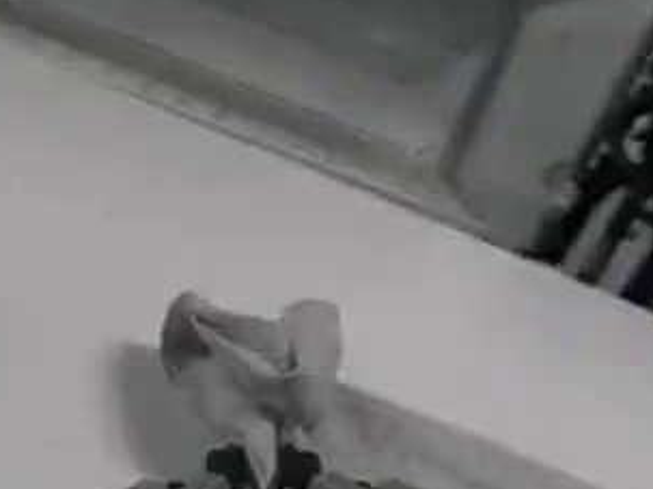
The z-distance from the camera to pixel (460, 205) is 114.4 centimetres.
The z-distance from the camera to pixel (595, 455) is 34.9 centimetres.
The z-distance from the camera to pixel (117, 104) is 59.0 centimetres.
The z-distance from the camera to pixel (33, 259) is 28.9 centimetres.
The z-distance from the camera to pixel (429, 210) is 105.4 centimetres.
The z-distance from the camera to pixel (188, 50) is 130.7 centimetres.
